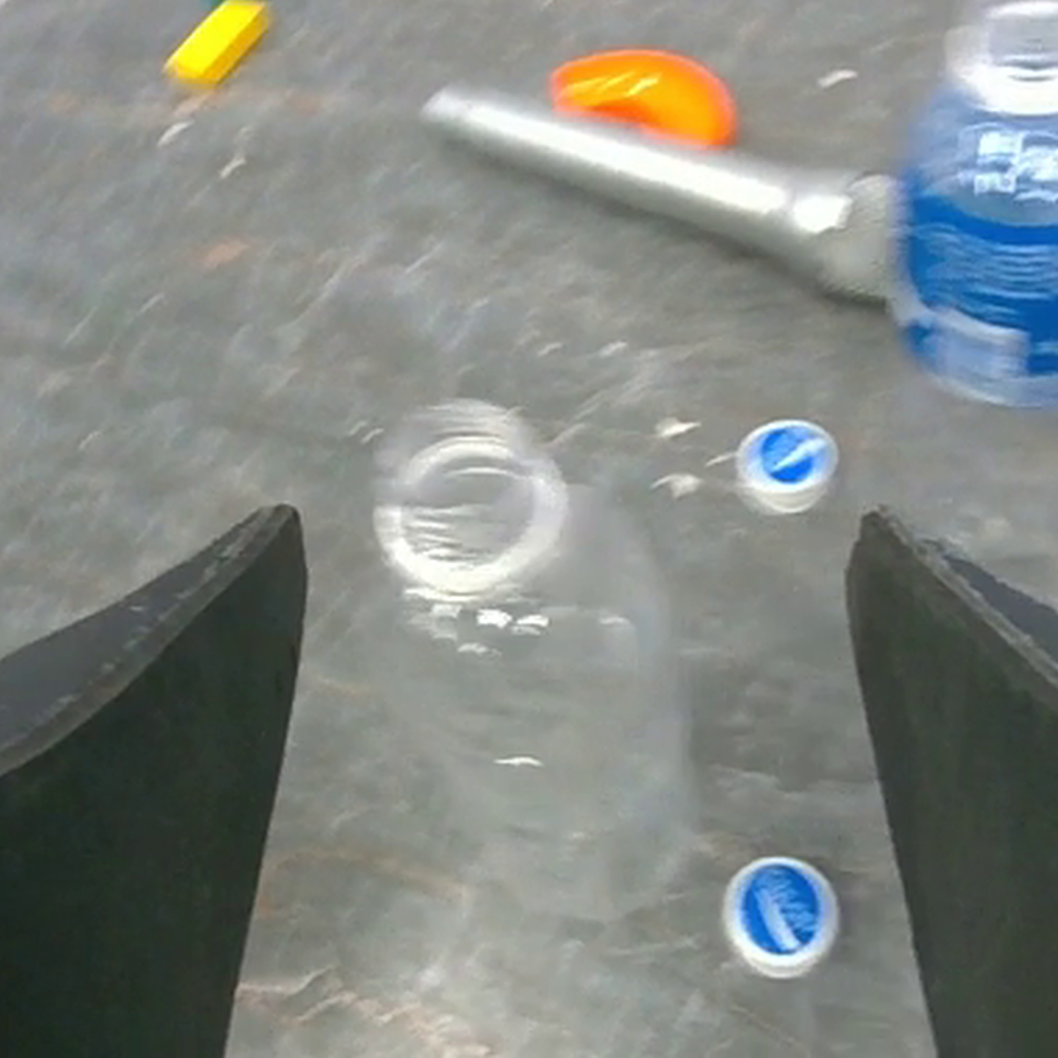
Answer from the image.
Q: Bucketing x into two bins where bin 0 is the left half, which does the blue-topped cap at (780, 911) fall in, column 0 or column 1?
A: Column 1
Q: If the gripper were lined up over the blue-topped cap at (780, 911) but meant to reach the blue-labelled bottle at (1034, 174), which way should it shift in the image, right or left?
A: Right
